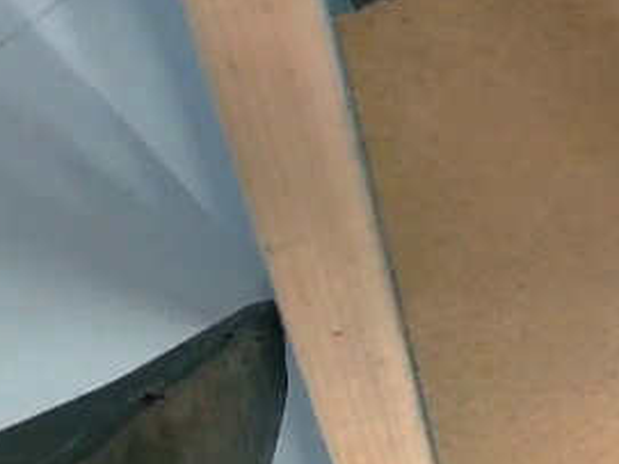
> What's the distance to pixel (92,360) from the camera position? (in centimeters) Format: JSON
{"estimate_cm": 16}
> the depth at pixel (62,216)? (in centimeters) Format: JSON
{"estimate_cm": 15}
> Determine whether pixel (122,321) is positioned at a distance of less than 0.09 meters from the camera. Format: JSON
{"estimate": false}
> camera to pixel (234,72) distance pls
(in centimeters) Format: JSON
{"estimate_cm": 11}
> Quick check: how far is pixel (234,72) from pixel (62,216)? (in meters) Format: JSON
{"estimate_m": 0.04}
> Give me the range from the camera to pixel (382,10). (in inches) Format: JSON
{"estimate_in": 5}
